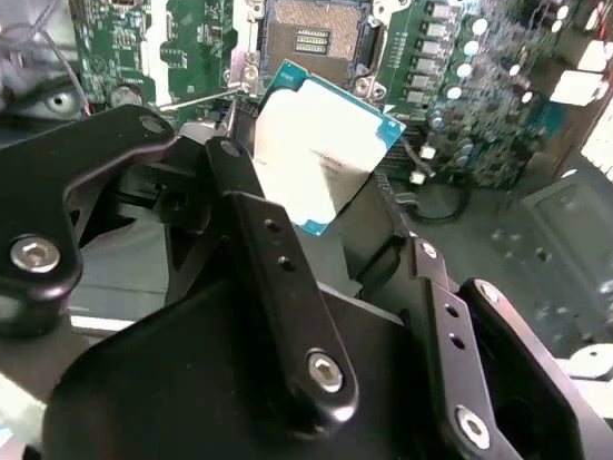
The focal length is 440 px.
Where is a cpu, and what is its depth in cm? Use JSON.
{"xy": [322, 147], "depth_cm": 14.6}
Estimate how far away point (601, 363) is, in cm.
19.4
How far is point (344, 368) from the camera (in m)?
0.07
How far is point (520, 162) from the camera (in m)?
0.30
